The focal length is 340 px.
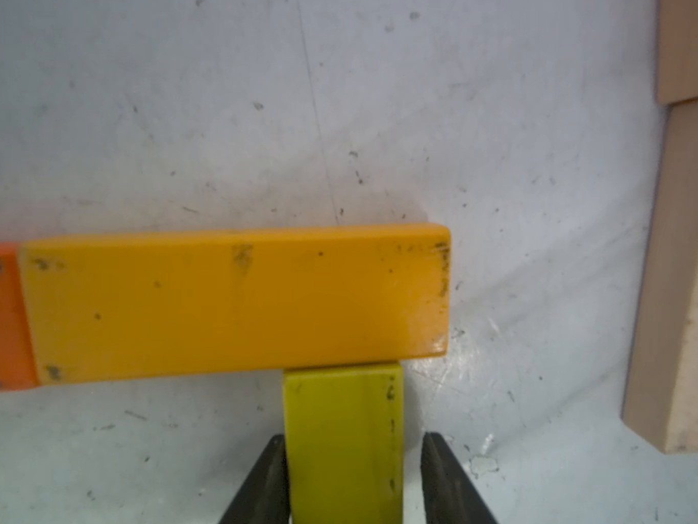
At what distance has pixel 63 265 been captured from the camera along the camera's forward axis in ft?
0.221

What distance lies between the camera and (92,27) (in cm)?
7.1

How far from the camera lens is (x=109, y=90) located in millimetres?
74

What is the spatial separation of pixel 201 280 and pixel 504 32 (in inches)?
3.43

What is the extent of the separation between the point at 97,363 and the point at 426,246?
0.074 metres

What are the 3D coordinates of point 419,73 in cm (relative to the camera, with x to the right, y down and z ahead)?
(1.7, -4.2, 8.0)

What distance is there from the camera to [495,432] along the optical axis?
10.3 centimetres

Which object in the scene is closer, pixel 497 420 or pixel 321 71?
pixel 321 71

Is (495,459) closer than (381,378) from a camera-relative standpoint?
No

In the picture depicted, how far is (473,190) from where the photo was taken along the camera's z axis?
87 mm

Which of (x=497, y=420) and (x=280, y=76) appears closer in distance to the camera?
(x=280, y=76)

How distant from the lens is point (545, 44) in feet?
0.268

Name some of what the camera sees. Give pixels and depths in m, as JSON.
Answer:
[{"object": "yellow block", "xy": [234, 301], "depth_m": 0.075}, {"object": "yellow-green block", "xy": [343, 449], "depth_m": 0.083}]

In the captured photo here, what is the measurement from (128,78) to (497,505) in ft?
0.481

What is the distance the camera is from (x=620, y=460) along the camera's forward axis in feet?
0.360

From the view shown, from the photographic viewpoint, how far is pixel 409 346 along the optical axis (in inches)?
3.20

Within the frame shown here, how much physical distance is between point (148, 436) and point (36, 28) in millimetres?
92

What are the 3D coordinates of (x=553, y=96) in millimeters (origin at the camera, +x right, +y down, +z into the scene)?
(51, -38, 85)
